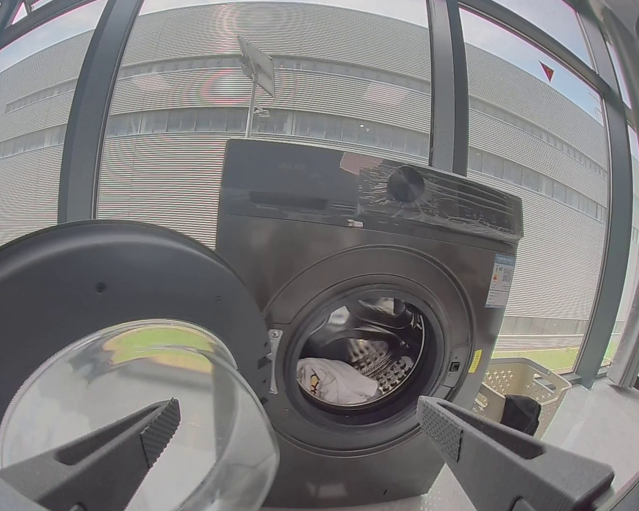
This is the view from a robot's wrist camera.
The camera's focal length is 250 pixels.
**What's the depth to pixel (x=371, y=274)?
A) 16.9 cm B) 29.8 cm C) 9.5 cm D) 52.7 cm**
D

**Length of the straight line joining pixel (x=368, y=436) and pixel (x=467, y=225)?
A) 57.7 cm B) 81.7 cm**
A

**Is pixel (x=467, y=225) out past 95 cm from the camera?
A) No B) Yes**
A

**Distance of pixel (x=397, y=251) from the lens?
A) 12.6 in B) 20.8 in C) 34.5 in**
B

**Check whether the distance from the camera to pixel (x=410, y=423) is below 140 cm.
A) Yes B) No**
A

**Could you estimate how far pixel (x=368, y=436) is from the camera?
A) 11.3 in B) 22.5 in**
B

